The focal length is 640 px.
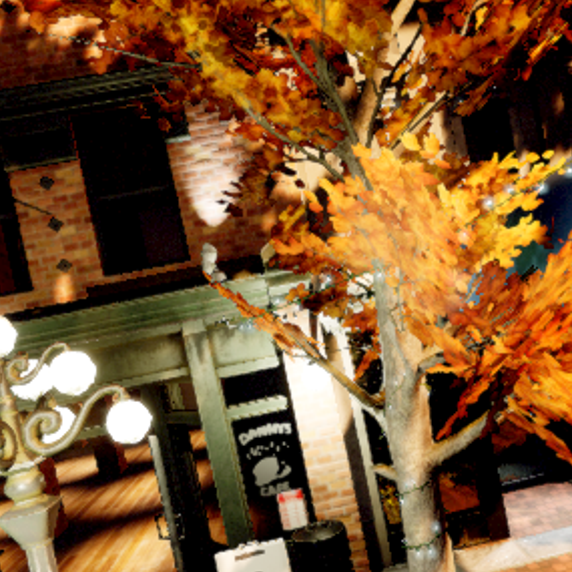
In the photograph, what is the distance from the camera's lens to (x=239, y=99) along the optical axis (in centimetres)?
406

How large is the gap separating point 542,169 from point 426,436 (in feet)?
7.14

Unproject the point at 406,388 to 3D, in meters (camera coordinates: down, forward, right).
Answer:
(0.64, 3.87, 0.75)

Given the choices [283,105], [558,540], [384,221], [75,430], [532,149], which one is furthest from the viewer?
[532,149]

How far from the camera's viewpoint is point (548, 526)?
309 inches

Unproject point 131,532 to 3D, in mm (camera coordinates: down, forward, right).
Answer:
(4456, 11590, -2713)

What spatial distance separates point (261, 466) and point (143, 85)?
4.61 meters

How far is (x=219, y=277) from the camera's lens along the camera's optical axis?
7389 millimetres

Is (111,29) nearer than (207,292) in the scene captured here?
Yes

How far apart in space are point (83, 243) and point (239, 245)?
179 centimetres

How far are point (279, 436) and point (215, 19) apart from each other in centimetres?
1270

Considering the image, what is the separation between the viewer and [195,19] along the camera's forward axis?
12.4 feet

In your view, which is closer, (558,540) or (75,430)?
(75,430)

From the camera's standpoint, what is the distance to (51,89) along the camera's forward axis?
24.9 ft

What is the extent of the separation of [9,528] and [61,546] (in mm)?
9140

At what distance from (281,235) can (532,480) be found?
613 cm

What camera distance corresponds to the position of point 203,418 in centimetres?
766

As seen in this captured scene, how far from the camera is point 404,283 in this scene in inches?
124

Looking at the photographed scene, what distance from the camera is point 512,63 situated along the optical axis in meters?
4.57

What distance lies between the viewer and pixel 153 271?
7720 mm

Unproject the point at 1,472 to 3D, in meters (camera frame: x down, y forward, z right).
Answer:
(1.03, 3.60, -1.53)

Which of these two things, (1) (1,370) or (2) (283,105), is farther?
(2) (283,105)

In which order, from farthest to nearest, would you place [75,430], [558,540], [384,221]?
[558,540] > [75,430] > [384,221]
